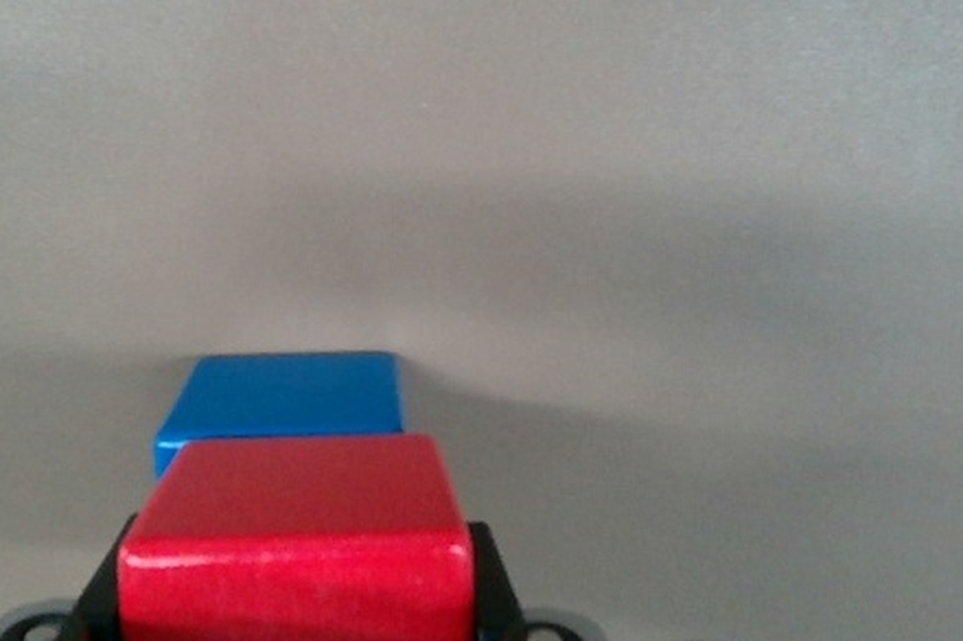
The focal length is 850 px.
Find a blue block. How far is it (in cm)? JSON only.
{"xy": [276, 401], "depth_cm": 18.1}
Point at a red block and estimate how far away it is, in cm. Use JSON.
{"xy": [296, 615], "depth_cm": 12.0}
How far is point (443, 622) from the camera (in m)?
0.122
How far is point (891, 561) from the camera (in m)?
0.224
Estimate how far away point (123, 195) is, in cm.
20.1
